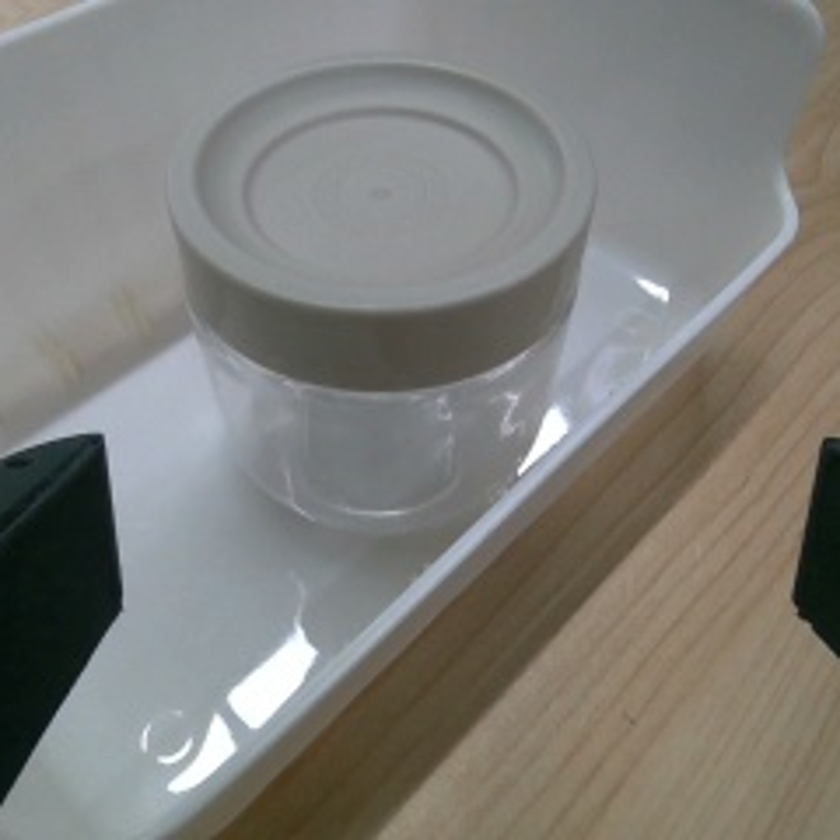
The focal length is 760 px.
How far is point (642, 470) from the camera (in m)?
0.206
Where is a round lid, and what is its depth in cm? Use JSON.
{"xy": [383, 187], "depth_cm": 14.3}
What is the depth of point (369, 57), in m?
0.160
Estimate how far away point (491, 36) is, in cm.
23.7
